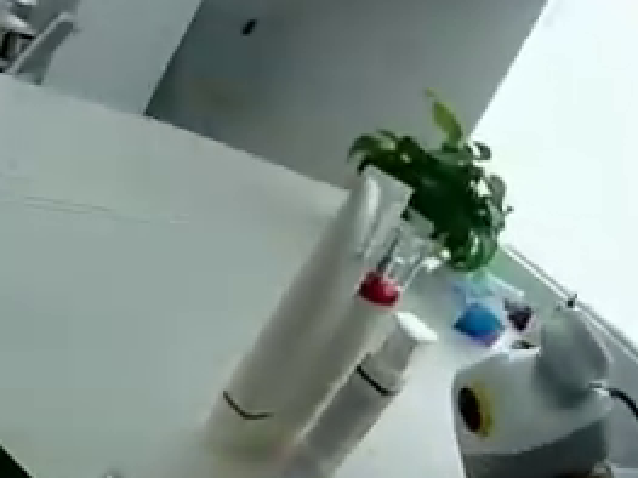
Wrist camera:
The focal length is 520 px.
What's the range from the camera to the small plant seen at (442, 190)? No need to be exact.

About 104 cm

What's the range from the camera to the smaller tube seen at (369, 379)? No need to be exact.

About 29 cm

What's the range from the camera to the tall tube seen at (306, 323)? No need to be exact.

About 27 cm

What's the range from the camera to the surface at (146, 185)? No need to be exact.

About 68 cm

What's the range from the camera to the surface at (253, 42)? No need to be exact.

About 343 cm

